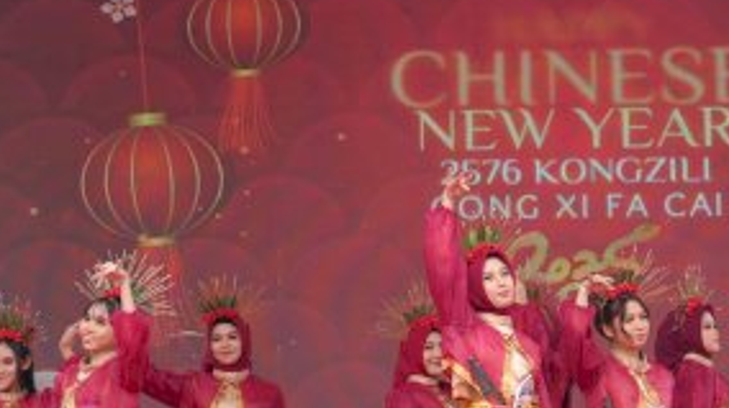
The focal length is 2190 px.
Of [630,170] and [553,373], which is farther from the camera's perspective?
[630,170]

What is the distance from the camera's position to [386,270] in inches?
363

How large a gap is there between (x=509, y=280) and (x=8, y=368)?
171 cm

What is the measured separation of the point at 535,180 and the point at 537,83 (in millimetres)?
428

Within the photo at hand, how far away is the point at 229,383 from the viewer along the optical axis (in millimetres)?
7751

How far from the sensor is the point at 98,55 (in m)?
9.50

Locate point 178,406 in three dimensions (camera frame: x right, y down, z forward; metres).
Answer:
(-0.66, 0.72, 7.84)

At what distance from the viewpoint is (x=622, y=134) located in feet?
30.4

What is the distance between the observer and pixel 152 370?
25.3 feet

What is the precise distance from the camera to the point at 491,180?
9258mm

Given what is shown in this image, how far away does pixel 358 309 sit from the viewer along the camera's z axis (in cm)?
918

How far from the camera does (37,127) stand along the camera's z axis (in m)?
9.44

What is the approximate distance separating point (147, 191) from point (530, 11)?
1.80m

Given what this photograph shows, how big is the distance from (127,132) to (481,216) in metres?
1.57

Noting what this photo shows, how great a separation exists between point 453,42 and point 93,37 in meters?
1.55

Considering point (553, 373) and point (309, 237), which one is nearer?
point (553, 373)

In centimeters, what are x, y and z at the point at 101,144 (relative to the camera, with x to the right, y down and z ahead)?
(-112, -25, 943)

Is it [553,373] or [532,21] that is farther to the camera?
[532,21]

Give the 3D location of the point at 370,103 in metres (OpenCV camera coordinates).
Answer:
(0.03, -0.43, 9.35)

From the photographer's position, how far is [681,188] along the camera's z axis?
9185 mm

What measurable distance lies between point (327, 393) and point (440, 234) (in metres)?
2.56
